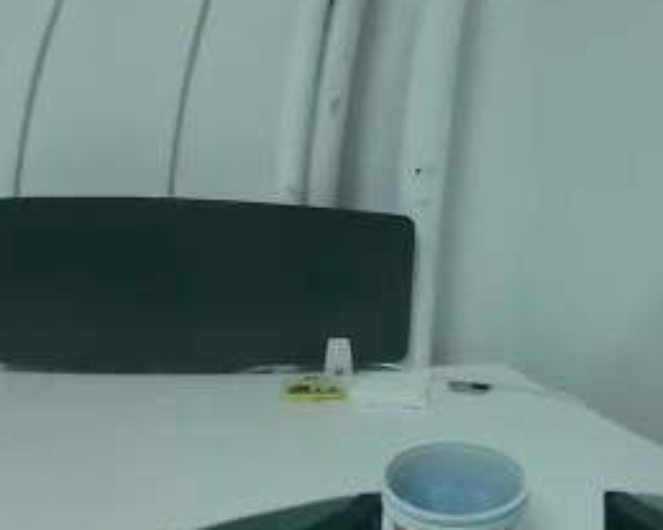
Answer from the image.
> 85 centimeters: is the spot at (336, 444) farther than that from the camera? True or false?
False.
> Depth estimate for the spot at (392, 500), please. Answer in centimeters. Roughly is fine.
Roughly 15 centimeters.
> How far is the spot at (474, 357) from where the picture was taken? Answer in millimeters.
Estimated at 749 millimeters.
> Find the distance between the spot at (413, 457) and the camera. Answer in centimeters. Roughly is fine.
It's about 18 centimeters away.
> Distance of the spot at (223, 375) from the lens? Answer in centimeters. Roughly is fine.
Its depth is about 60 centimeters.
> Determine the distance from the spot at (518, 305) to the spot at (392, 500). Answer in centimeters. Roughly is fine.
About 70 centimeters.
